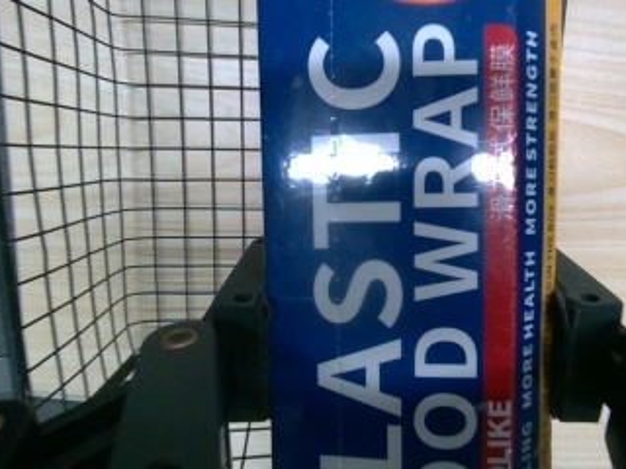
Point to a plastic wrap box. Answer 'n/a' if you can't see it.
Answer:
column 400, row 225
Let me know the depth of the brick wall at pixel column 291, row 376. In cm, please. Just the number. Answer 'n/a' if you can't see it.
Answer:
n/a
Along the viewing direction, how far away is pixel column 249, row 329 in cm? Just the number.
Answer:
7.5
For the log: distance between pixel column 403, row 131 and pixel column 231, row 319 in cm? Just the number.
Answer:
4.4
